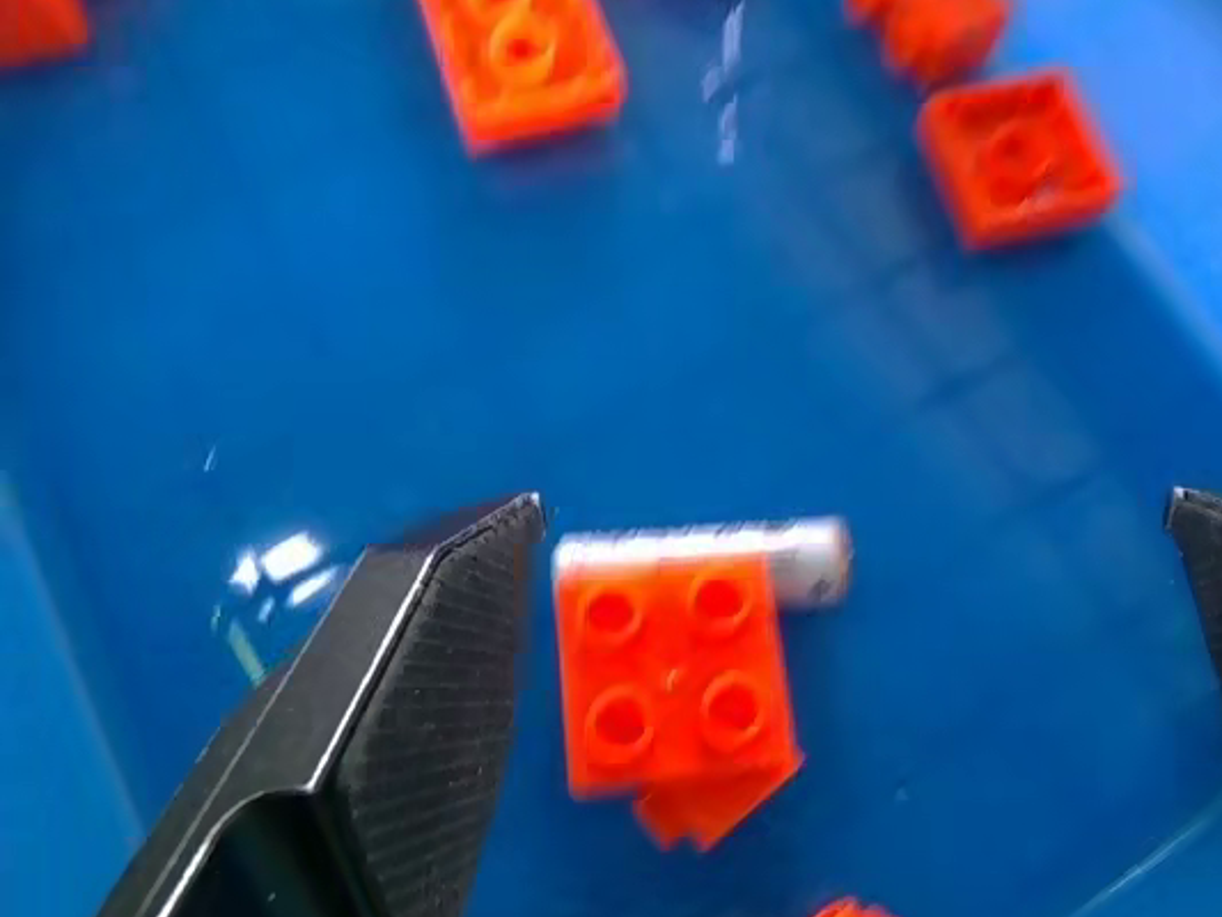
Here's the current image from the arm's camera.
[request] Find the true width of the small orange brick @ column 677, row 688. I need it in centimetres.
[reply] Close to 3.1 centimetres.
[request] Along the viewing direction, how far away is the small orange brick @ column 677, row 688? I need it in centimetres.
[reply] Estimated at 12.7 centimetres.
